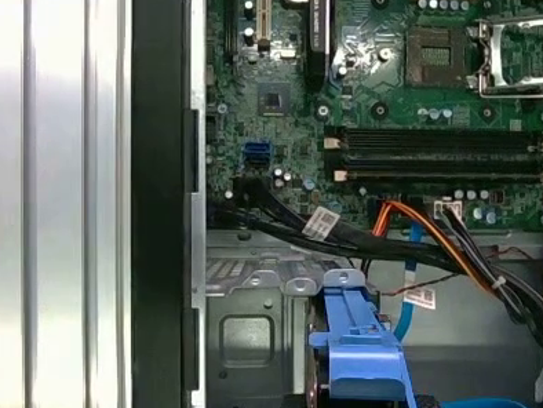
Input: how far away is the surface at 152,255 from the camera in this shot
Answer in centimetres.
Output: 20.8
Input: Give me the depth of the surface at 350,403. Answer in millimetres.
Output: 122
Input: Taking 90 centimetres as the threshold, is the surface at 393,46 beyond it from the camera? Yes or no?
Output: no
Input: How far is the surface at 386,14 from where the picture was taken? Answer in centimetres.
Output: 36.7
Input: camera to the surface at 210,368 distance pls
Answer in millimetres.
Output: 378
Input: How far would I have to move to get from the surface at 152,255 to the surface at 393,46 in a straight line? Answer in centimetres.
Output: 24.0
